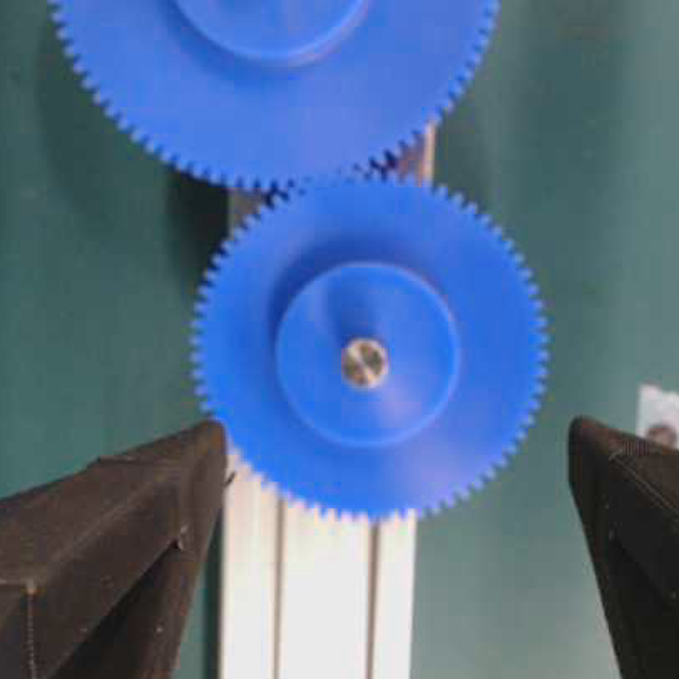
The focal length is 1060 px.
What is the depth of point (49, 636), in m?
0.10
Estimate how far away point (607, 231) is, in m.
0.36
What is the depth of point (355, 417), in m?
0.30
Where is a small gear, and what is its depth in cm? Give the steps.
Position in the image: (368, 342)
Opposite edges: (194, 349), (544, 349)
Apparent span = 544 - 194 = 350 px
Real span ≈ 10.2 cm
Distance = focal length × real span / apparent span = 1060 × 10.2 / 350 = 30.9 cm
